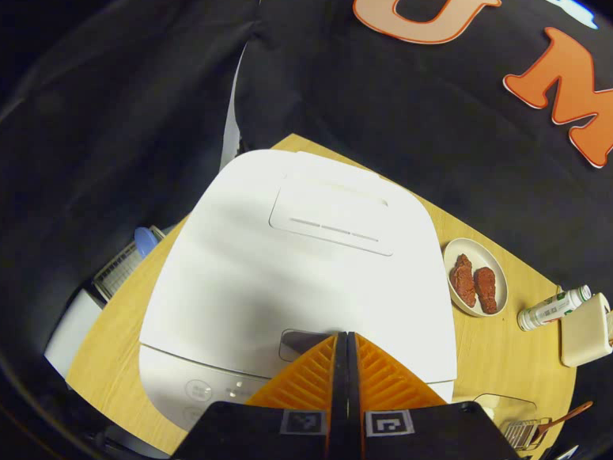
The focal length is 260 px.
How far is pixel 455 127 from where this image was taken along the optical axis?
0.481m

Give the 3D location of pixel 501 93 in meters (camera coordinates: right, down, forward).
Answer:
(0.405, -0.354, 0.354)

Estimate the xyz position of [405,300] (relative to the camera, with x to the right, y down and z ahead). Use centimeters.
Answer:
(7.9, 6.5, 18.5)

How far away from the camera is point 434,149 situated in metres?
0.554

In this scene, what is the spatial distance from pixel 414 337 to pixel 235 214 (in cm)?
18.2

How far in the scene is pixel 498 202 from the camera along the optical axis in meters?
0.535

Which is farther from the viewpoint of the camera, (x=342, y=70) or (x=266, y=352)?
(x=342, y=70)

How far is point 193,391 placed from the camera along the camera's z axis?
11.3 centimetres

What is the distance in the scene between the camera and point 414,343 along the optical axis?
0.526 ft

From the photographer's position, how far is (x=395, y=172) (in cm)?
67.3

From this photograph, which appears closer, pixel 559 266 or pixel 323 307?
pixel 323 307

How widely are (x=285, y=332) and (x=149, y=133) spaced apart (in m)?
0.669

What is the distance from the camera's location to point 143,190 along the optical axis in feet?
2.239

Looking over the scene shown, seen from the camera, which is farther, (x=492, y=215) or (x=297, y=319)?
(x=492, y=215)

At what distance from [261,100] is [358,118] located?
13.62 inches

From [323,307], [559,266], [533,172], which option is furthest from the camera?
[559,266]

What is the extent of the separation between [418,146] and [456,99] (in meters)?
0.182

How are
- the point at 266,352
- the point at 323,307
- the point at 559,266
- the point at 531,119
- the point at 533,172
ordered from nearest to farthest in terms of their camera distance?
the point at 266,352 → the point at 323,307 → the point at 531,119 → the point at 533,172 → the point at 559,266

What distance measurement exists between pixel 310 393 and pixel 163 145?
77.5cm

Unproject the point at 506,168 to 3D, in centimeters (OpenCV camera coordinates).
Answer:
(48.2, -18.4, 46.3)

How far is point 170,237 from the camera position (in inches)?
14.45

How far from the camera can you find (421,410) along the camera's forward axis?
58mm

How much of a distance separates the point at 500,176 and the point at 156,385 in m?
0.744
